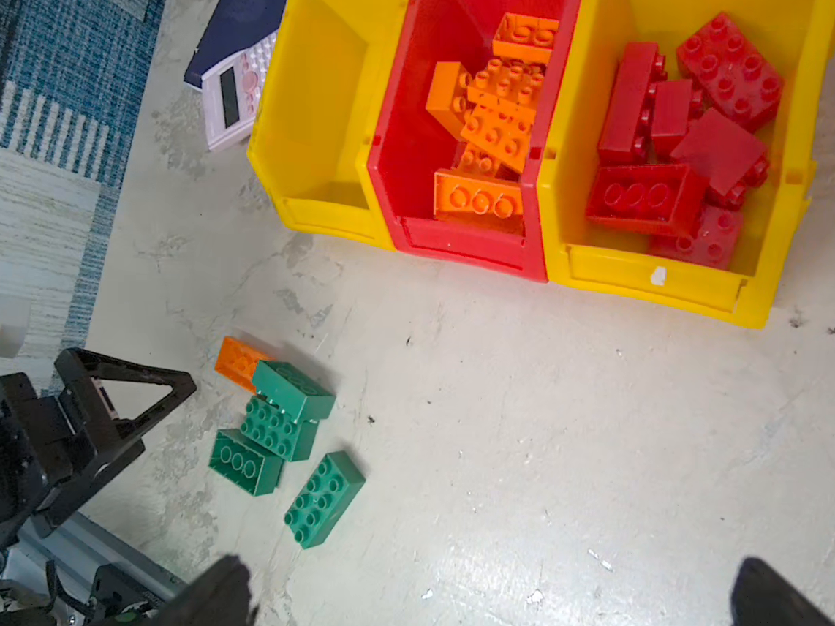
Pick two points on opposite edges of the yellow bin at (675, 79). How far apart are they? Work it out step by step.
Actual size ≈ 12.0 cm
Opposite edges: (570, 55), (817, 112)
Size in pixels = √((817 − 570)² + (112 − 55)²) = 253 px
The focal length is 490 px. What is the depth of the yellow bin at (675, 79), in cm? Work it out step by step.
Distance from the camera = focal length × actual size / size in pixels = 490 × 12.0 / 253 = 23.2 cm
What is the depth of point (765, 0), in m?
0.271
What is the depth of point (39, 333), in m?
0.607
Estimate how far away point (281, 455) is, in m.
0.393
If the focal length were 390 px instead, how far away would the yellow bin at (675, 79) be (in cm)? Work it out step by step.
Distance from the camera = focal length × actual size / size in pixels = 390 × 12.0 / 253 = 18.5 cm
